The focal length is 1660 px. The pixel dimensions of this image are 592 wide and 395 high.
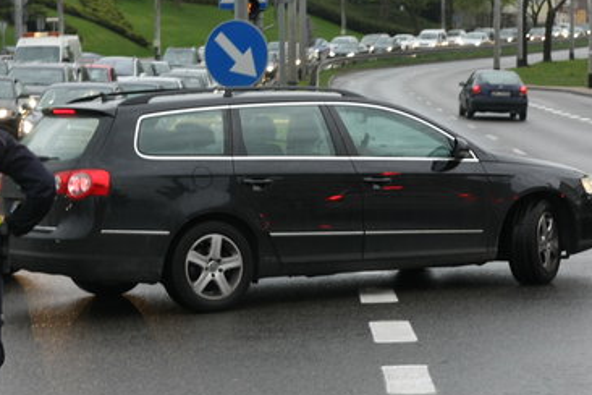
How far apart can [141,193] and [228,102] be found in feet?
3.41

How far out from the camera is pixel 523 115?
4844 centimetres

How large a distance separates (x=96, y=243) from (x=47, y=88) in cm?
2407

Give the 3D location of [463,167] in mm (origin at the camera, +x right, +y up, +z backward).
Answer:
(1216, 220, -12244)

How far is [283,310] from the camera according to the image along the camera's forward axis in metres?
11.5

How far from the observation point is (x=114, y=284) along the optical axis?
12.0 m

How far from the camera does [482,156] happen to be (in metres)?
12.4

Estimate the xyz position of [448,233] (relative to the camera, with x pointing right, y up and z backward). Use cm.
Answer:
(110, -26, -1216)

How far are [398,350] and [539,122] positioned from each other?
3818 centimetres

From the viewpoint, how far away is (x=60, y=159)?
11063 mm

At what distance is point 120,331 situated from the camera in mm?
10617

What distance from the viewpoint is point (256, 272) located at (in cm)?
1143

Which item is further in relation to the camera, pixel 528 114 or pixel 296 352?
pixel 528 114

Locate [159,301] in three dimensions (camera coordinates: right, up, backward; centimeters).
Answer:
(-99, -76, -1201)

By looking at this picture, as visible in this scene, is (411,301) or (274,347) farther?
(411,301)

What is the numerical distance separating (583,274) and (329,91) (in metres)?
2.65

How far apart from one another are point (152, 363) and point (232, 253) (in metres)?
2.08

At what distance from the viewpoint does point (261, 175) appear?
37.3ft

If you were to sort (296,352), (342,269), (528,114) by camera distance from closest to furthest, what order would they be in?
(296,352)
(342,269)
(528,114)

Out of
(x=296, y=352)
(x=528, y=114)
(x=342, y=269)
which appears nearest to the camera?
(x=296, y=352)

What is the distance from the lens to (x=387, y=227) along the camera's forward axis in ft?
39.0

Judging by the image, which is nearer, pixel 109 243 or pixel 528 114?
pixel 109 243

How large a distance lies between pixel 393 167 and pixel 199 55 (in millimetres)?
59846
